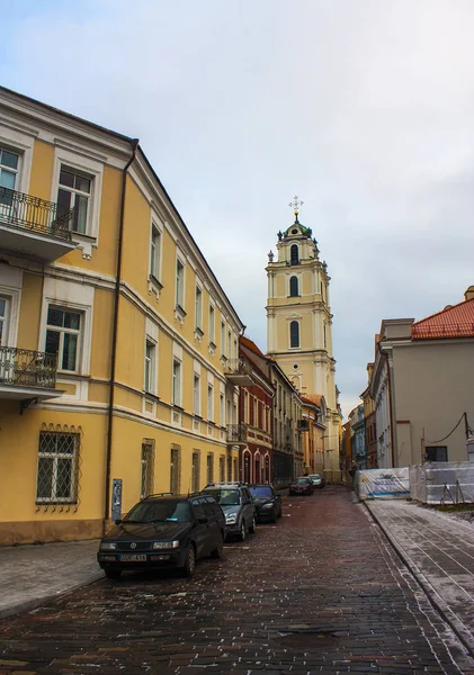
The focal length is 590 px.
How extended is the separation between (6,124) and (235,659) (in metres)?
14.0

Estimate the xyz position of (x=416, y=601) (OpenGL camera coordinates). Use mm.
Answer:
(2482, -3660, -8195)

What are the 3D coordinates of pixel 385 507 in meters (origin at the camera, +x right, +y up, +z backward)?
(6.76, -7.75, -26.88)

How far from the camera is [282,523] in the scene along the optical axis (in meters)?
21.4

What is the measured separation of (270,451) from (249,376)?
46.0 ft

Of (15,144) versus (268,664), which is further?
(15,144)

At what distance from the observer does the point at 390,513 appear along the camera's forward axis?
23.4 metres

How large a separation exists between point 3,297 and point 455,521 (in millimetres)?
15218

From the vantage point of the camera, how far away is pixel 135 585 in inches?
390

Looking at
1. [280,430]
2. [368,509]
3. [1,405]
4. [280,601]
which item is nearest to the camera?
[280,601]

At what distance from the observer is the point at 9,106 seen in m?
15.1

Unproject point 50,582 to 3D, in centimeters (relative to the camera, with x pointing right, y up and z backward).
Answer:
(-307, -403, -973)

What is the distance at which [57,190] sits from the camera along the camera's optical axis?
52.8ft

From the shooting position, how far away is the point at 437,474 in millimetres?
25688

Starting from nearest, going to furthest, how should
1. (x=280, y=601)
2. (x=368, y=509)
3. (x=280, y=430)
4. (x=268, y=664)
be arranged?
(x=268, y=664) < (x=280, y=601) < (x=368, y=509) < (x=280, y=430)

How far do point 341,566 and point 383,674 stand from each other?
618 centimetres

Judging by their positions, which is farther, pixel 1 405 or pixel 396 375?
pixel 396 375

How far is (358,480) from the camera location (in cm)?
3747

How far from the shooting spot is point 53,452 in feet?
49.0

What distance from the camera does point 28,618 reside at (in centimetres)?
762

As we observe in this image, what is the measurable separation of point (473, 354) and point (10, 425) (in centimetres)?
2984

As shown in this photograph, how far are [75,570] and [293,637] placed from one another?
5.74 metres

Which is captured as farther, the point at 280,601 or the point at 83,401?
the point at 83,401
